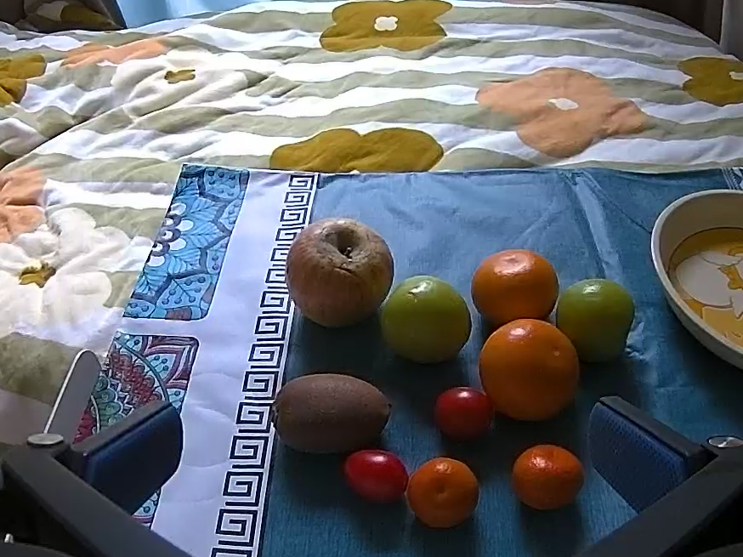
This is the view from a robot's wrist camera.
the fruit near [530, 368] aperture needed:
0.058m
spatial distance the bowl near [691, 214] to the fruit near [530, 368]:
0.237m
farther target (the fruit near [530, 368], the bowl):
the bowl
